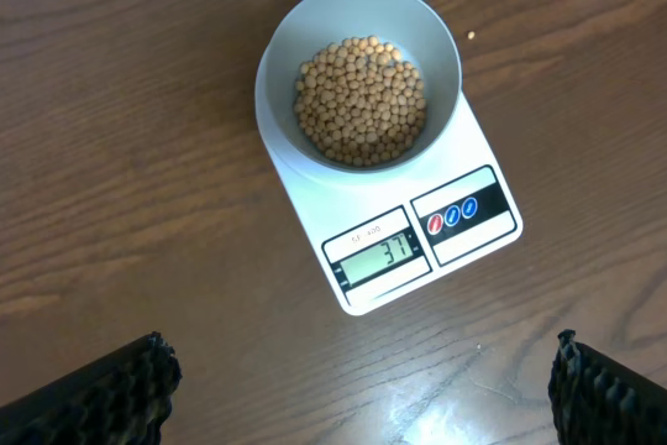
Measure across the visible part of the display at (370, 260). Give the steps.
Real span ≈ 5.1 cm
Edges: (344, 273), (407, 243)
Span in the image = √((407 - 344)² + (273 - 243)²) = 70 px
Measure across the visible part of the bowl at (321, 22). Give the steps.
Real span ≈ 11.9 cm
Edges: (266, 86), (460, 86)
Span in the image = 460 - 266 = 194 px
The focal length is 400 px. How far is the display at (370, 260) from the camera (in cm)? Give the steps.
Depth = focal length × real span / span in the image = 400 × 5.1 / 70 = 29.1 cm
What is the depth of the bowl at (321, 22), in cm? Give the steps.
Depth = focal length × real span / span in the image = 400 × 11.9 / 194 = 24.5 cm
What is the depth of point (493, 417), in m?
0.311
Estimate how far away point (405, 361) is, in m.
0.312
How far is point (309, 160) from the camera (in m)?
0.258
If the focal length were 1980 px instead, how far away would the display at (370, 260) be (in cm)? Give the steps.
Depth = focal length × real span / span in the image = 1980 × 5.1 / 70 = 144.3 cm
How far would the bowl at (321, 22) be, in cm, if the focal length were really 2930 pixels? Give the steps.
Depth = focal length × real span / span in the image = 2930 × 11.9 / 194 = 179.7 cm
